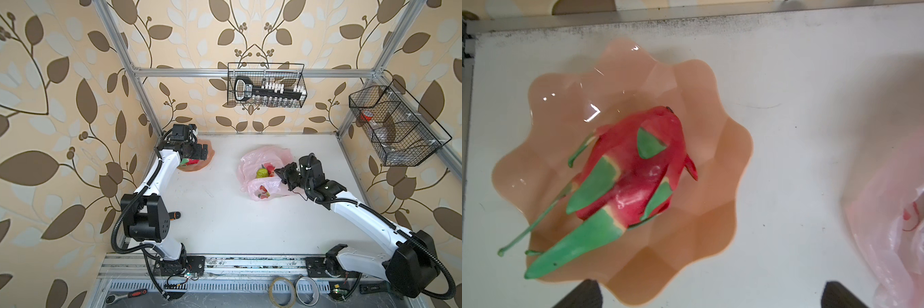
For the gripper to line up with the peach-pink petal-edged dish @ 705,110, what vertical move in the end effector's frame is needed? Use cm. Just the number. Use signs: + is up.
2.2
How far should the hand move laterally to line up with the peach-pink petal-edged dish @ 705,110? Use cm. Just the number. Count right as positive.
-0.5
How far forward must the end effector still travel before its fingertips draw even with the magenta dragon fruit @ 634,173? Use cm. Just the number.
11.1
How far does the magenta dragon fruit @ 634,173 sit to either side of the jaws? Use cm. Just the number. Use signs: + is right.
-6.5
